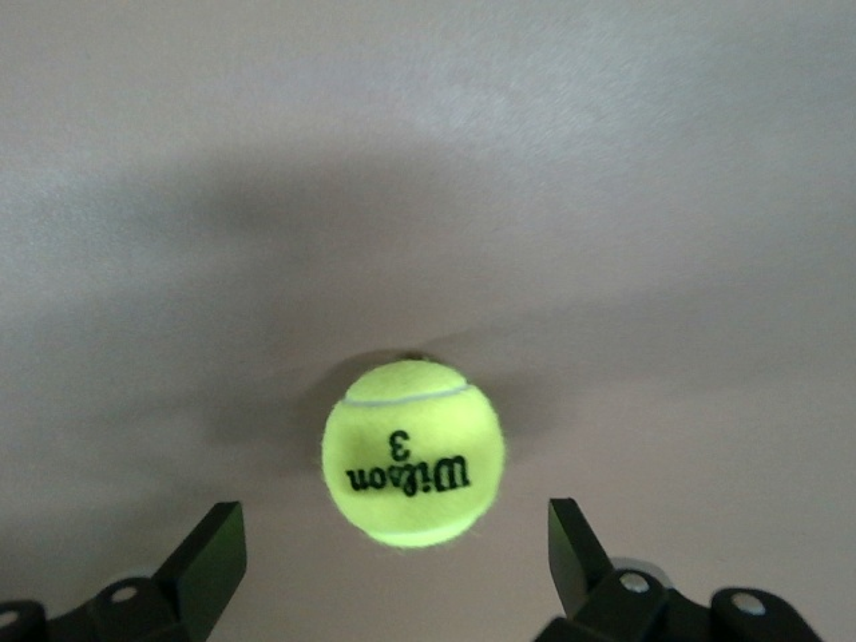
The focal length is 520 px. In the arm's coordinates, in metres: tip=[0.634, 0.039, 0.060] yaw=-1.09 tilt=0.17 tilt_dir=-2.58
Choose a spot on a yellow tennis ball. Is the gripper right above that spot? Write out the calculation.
Yellow tennis ball: at (413, 448)
Where the gripper would land: (397, 498)
Offset right in the picture ≈ 0.006 m
Offset up in the picture ≈ 0.015 m
Picture right, in the arm's axes = (cos(yaw), sin(yaw)) = (cos(-1.09), sin(-1.09)) = (0.462, -0.887)
Picture up, in the arm's axes = (-sin(yaw), cos(yaw)) = (0.887, 0.462)
Move = offset right × picture right + offset up × picture up = 0.006 × (0.462, -0.887) + 0.015 × (0.887, 0.462) = (0.016, 0.002) m
Target = tip + move = (0.634, 0.039) + (0.016, 0.002) = (0.650, 0.041) m
Distance to move = √(0.016² + 0.002²) = 0.016 m
Lined up (within 0.02 m)? 0.016 < 0.02, so yes
